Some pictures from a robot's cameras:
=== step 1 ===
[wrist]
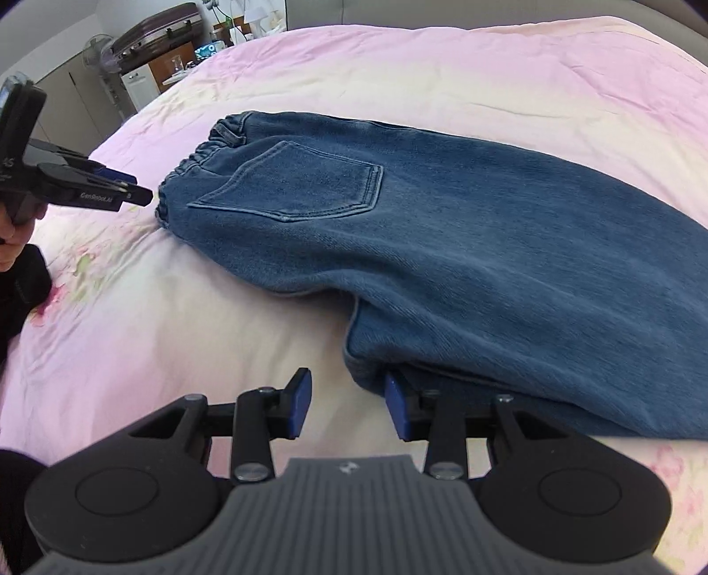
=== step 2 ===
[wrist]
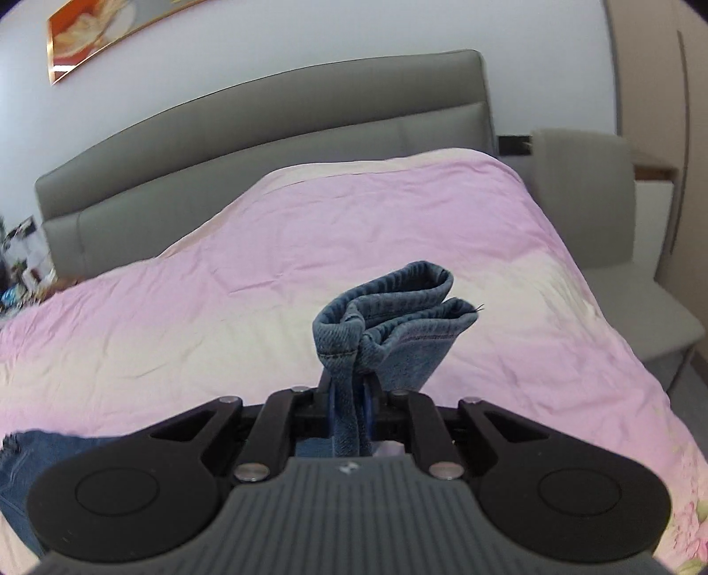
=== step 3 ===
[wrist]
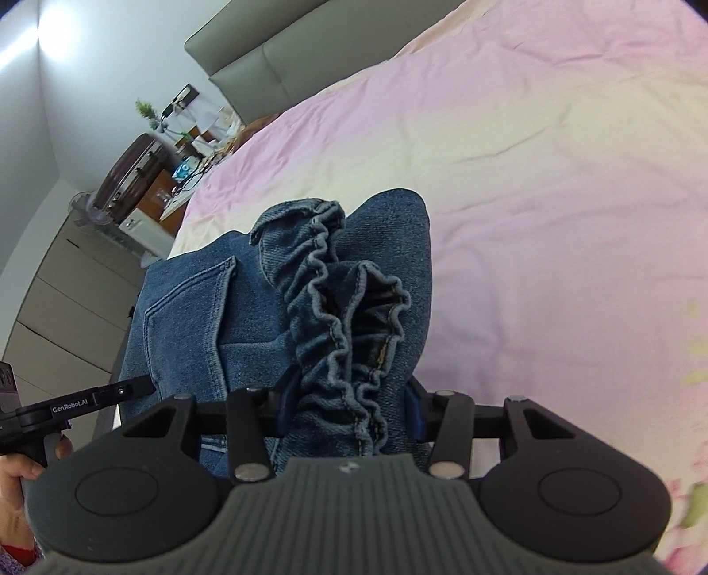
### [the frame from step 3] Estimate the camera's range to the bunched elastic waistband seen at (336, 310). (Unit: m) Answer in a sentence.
That's 0.132 m.

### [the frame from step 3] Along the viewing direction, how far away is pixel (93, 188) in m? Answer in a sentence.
Pixel (93, 188) sits about 1.855 m away.

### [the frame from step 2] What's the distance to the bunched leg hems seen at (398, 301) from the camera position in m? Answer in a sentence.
The bunched leg hems seen at (398, 301) sits about 0.141 m away.

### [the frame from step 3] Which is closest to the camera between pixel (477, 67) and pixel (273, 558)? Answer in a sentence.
That would be pixel (273, 558).

